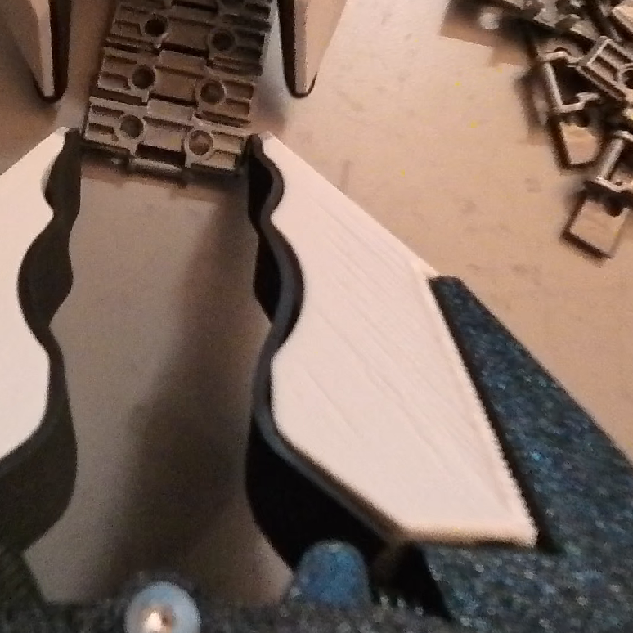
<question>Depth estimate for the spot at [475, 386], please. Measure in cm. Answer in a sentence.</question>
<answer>The depth is 8.5 cm.</answer>
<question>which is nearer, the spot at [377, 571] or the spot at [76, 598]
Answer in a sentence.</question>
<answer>Pretty sure it's the spot at [377, 571].</answer>
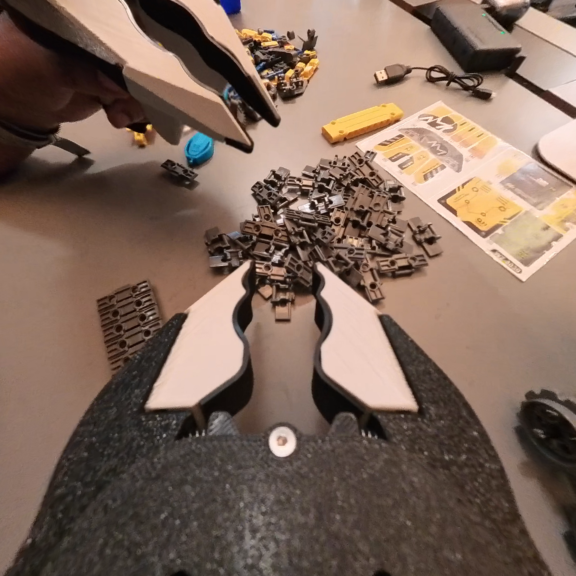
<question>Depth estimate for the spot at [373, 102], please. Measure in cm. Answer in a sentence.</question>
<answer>The depth is 28.0 cm.</answer>
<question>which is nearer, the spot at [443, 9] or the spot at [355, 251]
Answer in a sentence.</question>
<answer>Pretty sure it's the spot at [355, 251].</answer>
